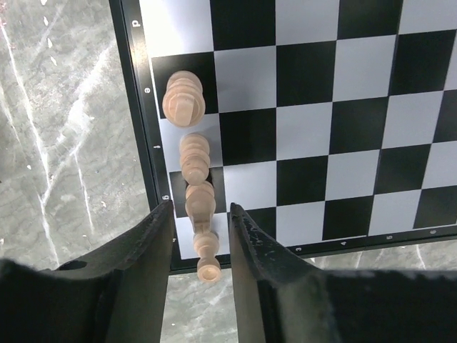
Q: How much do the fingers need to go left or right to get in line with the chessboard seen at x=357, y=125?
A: 8.7 centimetres right
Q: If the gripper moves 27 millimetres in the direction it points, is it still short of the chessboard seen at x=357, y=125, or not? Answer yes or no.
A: yes
